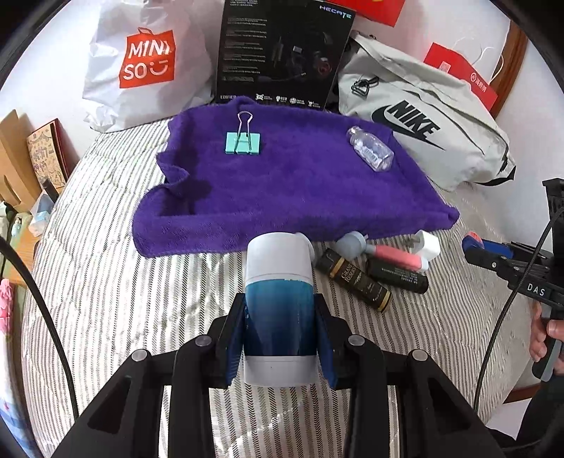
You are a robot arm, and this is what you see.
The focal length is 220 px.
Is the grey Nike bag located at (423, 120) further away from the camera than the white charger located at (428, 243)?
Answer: Yes.
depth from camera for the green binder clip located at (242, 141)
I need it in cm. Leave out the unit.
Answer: 23.7
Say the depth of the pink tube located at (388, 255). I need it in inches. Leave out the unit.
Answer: 7.7
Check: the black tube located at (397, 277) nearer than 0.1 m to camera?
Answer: No.
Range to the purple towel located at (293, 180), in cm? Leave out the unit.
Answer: 23.3
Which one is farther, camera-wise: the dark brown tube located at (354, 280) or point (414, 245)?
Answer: point (414, 245)
